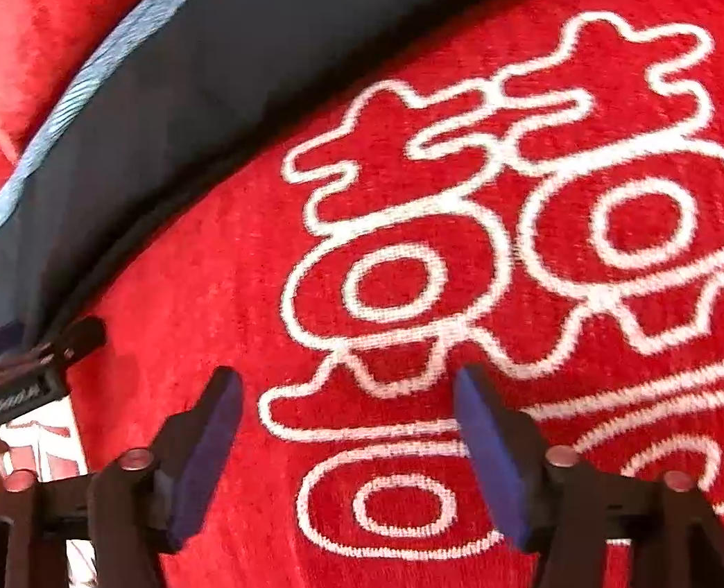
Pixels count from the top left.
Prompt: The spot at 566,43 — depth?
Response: About 139 mm

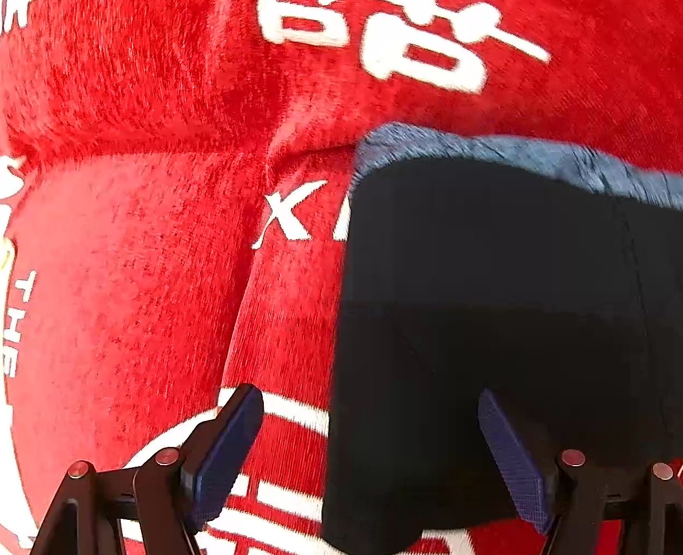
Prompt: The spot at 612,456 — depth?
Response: About 99 mm

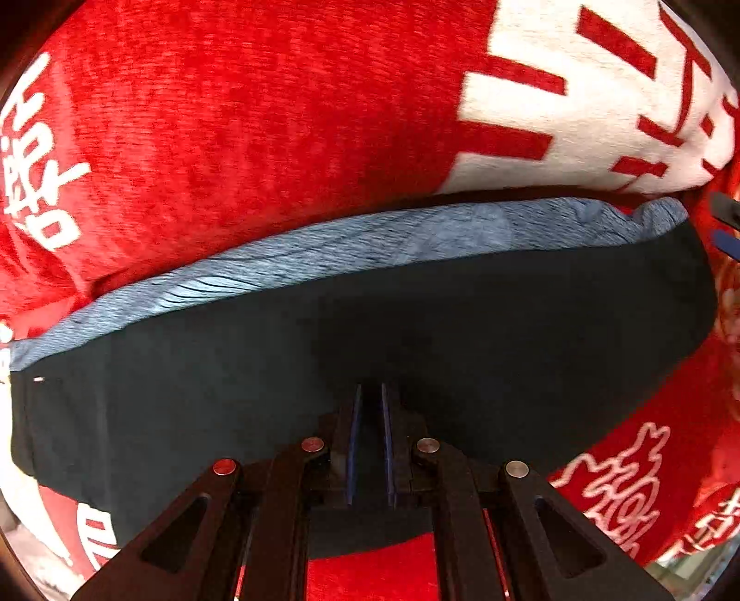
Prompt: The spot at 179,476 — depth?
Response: About 117 mm

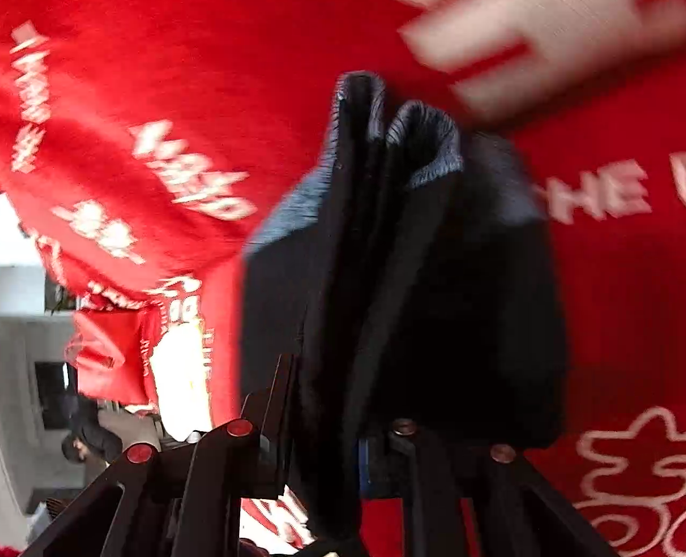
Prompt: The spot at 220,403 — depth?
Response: About 526 mm

